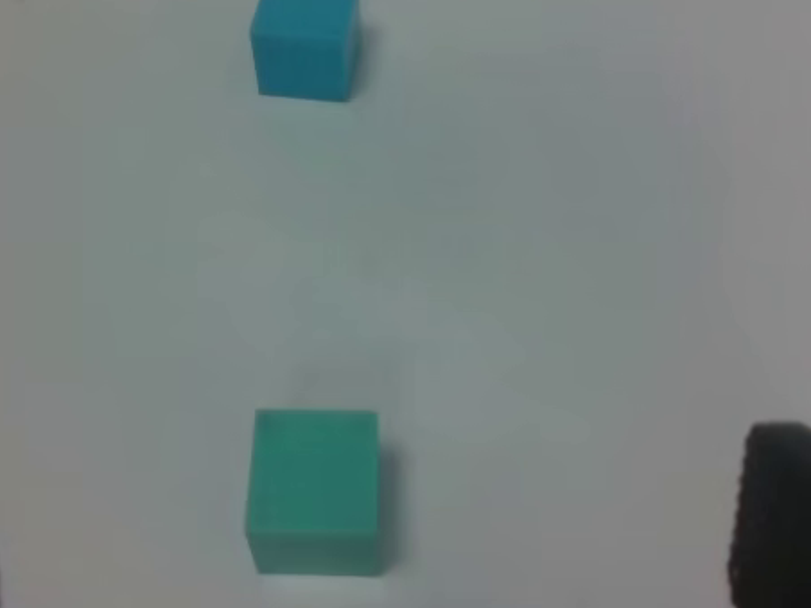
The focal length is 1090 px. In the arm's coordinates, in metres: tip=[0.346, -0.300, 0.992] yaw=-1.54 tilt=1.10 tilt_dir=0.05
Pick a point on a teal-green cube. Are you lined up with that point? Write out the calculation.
Teal-green cube: pixel (313, 492)
Where the gripper would land, going straight down: below the picture
Gap right in the picture ≈ -0.004 m
Gap up in the picture ≈ 0.088 m
Picture right, in the arm's axes = (cos(yaw), sin(yaw)) = (cos(-1.54), sin(-1.54)) = (0.031, -1.000)
Picture up, in the arm's axes = (-sin(yaw), cos(yaw)) = (1.000, 0.031)
Move = gap right * picture right + gap up * picture up = -0.004 * (0.031, -1.000) + 0.088 * (1.000, 0.031) = (0.088, 0.007) m
Target = tip + move = (0.346, -0.300) + (0.088, 0.007) = (0.434, -0.293) m
Distance to move = sqrt(0.088^2 + 0.007^2) = 0.088 m
Lined up (within 0.02 m)? 0.088 >= 0.02, so no
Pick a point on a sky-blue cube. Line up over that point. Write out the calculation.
Sky-blue cube: pixel (307, 31)
Where the gripper would land, going straight down: below the picture
Gap right in the picture ≈ -0.002 m
Gap up in the picture ≈ 0.277 m
Picture right, in the arm's axes = (cos(yaw), sin(yaw)) = (cos(-1.54), sin(-1.54)) = (0.031, -1.000)
Picture up, in the arm's axes = (-sin(yaw), cos(yaw)) = (1.000, 0.031)
Move = gap right * picture right + gap up * picture up = -0.002 * (0.031, -1.000) + 0.277 * (1.000, 0.031) = (0.277, 0.011) m
Target = tip + move = (0.346, -0.300) + (0.277, 0.011) = (0.623, -0.289) m
Distance to move = sqrt(0.277^2 + 0.011^2) = 0.277 m
Lined up before the move (within 0.02 m)? 0.277 >= 0.02, so no
